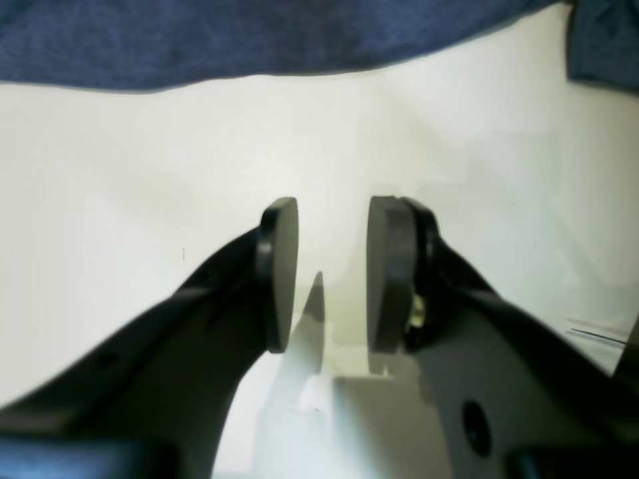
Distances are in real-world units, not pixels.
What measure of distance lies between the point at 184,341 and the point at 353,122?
0.507 feet

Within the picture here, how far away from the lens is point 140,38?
7.43 inches

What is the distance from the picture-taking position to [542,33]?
0.634 ft

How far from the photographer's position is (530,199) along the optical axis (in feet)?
0.60

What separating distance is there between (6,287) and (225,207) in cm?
11.2

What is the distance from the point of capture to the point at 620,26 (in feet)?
0.59

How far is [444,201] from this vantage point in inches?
7.34

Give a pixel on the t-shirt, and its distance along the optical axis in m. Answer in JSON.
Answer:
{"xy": [181, 39], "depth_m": 0.190}

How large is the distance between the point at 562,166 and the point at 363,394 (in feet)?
0.52

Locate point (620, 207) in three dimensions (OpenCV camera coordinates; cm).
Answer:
(16.1, -1.7, 18.1)

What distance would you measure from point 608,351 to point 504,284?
2.43 inches

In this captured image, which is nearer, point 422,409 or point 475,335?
point 475,335

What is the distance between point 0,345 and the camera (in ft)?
0.60

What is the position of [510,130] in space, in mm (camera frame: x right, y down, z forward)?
(104, -59, 189)

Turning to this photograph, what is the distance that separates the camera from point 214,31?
7.46 inches

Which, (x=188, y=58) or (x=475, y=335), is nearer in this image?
(x=475, y=335)

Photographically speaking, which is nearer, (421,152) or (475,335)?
(475,335)

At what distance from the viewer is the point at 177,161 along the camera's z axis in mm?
186
